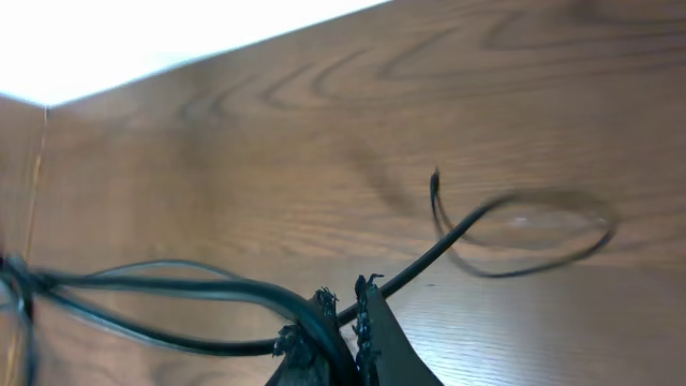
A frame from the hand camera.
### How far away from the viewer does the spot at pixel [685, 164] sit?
32.1 centimetres

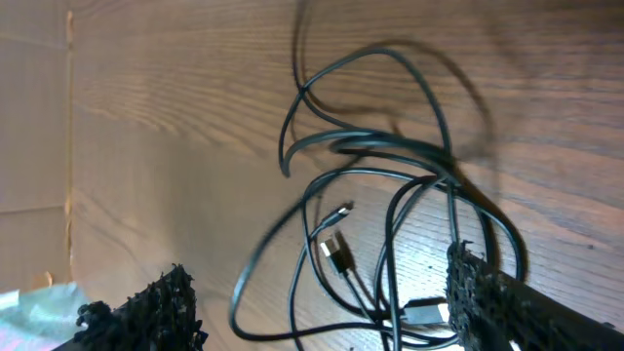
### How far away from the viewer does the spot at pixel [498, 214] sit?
20.3 centimetres

